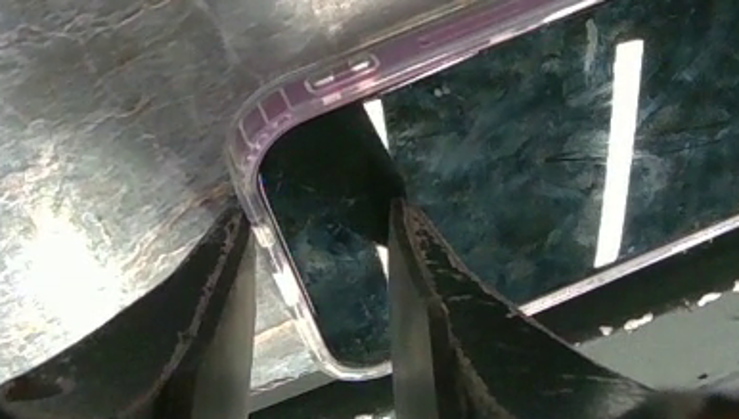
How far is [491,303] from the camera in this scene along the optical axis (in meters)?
0.101

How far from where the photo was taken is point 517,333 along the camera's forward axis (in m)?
0.092

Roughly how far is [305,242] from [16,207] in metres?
0.049

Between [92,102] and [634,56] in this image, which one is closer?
[92,102]

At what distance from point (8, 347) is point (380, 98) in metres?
0.083

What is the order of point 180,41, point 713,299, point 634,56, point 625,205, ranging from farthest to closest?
point 713,299
point 625,205
point 634,56
point 180,41

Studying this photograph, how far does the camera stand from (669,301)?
0.221m

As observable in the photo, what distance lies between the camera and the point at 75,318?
153 millimetres

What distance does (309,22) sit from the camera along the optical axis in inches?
5.07

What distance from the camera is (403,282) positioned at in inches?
4.50

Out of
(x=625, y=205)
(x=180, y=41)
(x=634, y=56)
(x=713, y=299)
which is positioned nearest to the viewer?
(x=180, y=41)

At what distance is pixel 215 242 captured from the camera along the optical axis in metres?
0.124

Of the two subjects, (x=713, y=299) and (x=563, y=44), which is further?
(x=713, y=299)

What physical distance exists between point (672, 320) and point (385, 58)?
13.2 centimetres

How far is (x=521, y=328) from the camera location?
3.68 inches

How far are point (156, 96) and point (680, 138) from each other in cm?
10.2

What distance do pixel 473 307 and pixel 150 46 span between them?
2.44 inches

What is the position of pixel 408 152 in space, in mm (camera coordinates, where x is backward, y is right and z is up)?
(-142, 7, 10)

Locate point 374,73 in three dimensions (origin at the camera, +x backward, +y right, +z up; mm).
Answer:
(-132, 1, 22)

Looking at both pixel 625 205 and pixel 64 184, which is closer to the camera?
pixel 64 184

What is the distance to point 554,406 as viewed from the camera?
6.9cm

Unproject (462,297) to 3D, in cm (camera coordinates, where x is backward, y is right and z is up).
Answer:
(-10.2, 1.1, -1.0)
